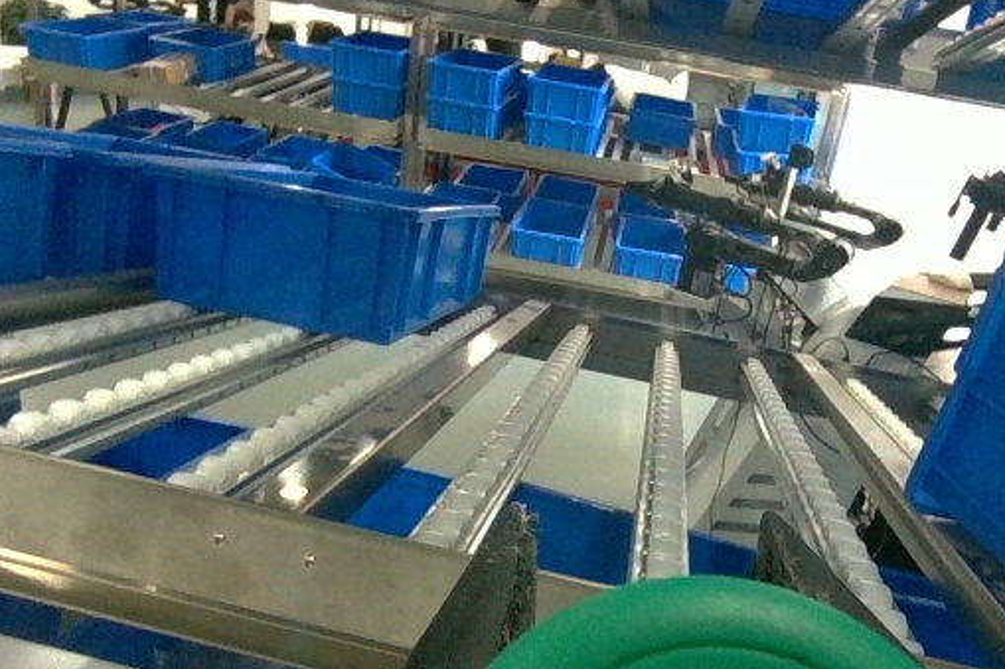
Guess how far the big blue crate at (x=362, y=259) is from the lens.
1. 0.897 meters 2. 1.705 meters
1
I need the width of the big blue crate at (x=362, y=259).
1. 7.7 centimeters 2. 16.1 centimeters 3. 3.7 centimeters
2
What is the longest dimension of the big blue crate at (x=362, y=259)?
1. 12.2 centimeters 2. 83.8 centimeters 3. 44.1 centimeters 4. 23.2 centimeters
3
